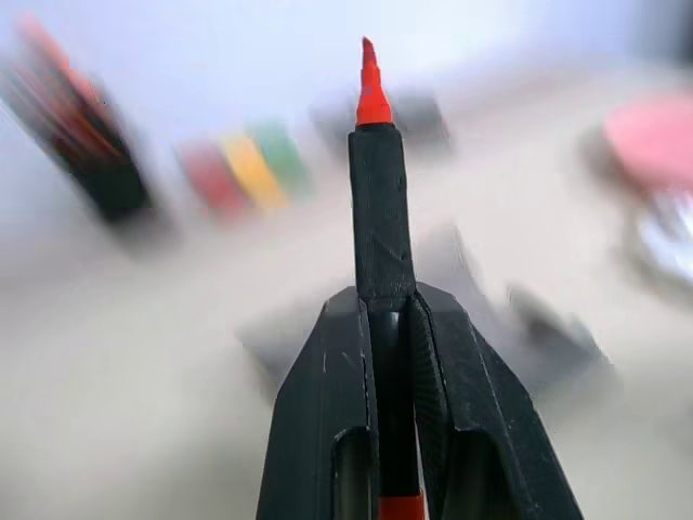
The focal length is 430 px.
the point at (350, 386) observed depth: 6.4cm
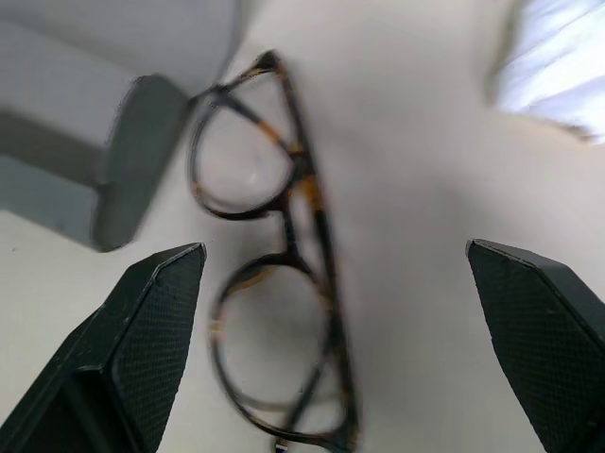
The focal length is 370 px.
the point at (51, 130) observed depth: 14.3cm
